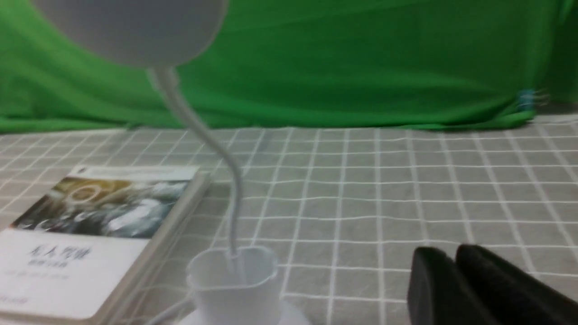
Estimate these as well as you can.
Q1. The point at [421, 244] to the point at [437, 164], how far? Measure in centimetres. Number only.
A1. 15.9

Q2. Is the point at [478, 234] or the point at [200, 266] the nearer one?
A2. point at [200, 266]

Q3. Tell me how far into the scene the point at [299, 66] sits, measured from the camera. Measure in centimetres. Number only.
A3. 64.5

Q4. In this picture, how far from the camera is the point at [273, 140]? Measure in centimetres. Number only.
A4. 65.4

